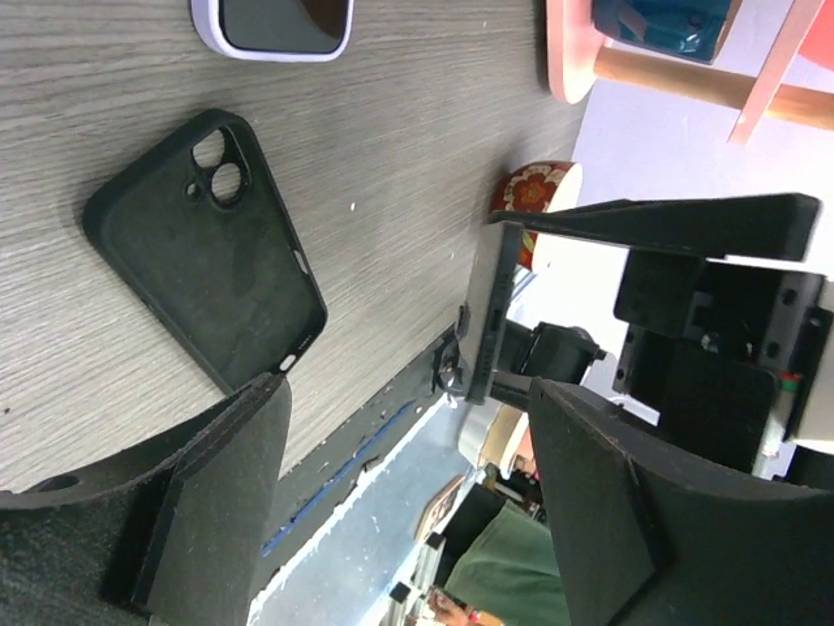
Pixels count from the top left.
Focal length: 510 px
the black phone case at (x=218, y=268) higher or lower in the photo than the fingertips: Higher.
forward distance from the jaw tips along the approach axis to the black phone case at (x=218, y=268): 8.5 cm.
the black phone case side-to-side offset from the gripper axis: 8.7 cm to the left.
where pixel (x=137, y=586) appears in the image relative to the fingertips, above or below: Below.
